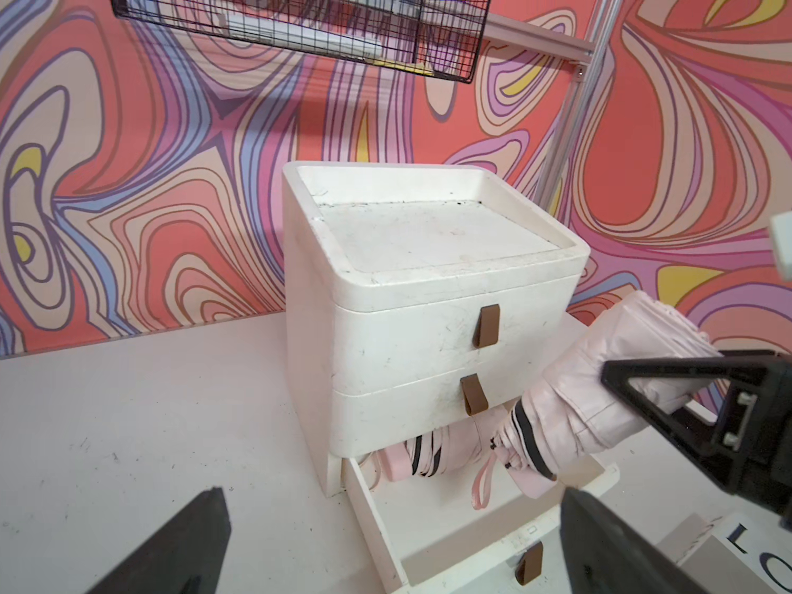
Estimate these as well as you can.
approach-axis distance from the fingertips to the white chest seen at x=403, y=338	6.7 in
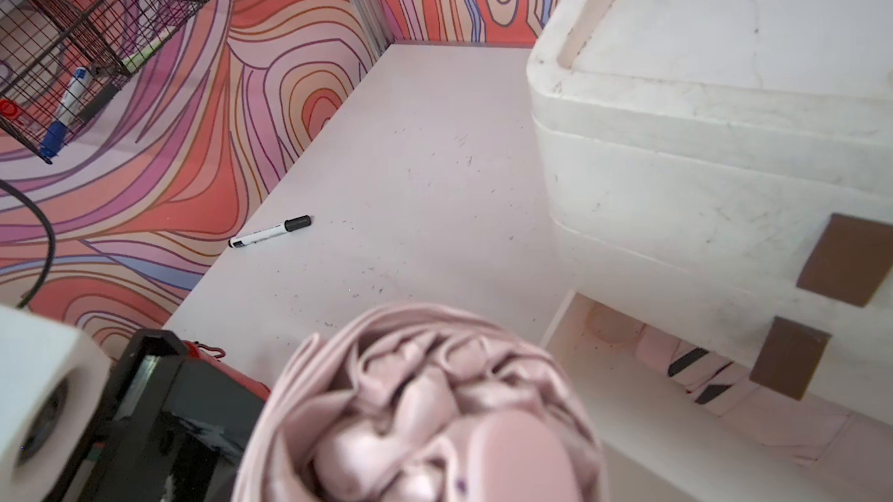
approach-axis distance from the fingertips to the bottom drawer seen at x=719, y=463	5.6 in
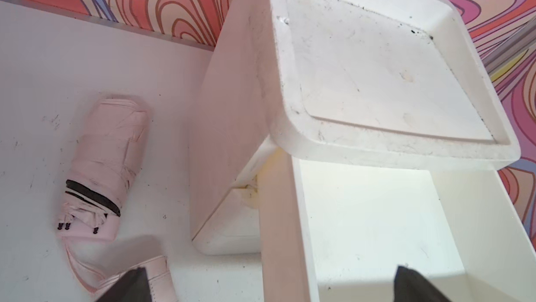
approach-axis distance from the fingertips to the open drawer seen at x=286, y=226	2.7 in
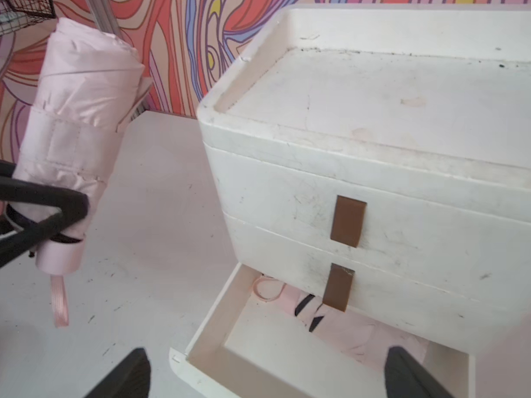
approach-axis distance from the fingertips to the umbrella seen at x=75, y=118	5.4 in
